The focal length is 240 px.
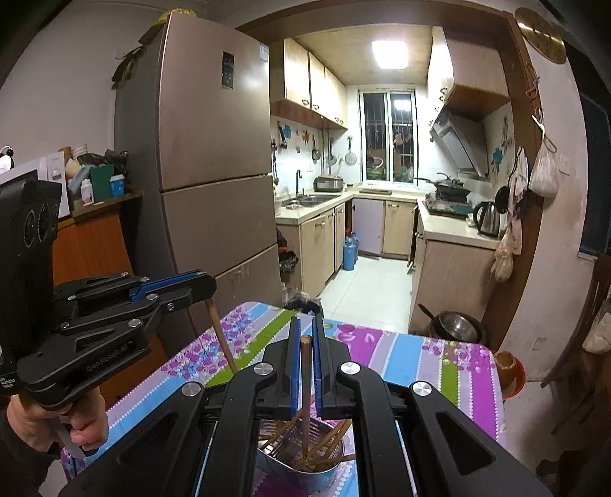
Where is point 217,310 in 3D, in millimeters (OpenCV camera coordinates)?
(-340, 196, 872)

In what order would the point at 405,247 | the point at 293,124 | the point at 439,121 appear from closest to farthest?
the point at 439,121, the point at 293,124, the point at 405,247

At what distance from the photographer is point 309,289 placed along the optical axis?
6.107 ft

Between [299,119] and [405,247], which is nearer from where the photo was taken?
[299,119]

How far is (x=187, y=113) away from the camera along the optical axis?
1.944 ft

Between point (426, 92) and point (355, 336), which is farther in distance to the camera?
point (426, 92)

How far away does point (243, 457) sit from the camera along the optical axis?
0.139ft

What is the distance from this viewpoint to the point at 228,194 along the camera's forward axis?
842mm

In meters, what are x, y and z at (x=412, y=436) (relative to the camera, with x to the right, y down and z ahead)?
(0.035, 0.056, 0.054)

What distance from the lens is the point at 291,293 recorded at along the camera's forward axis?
1.696 meters

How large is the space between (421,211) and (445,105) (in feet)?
2.955

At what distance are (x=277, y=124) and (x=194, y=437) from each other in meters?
2.449

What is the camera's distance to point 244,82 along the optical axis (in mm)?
744

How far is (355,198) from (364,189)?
0.244m

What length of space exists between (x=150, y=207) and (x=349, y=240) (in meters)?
2.183

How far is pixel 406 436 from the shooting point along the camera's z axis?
0.057 m

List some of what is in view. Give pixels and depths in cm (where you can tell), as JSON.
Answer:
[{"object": "tall fridge", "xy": [214, 153], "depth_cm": 73.6}, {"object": "holder", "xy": [325, 478]}, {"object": "metal bowl", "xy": [458, 327], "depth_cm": 116.7}, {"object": "floral striped cloth", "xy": [420, 356], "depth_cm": 48.5}]

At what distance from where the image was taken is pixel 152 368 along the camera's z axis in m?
0.860
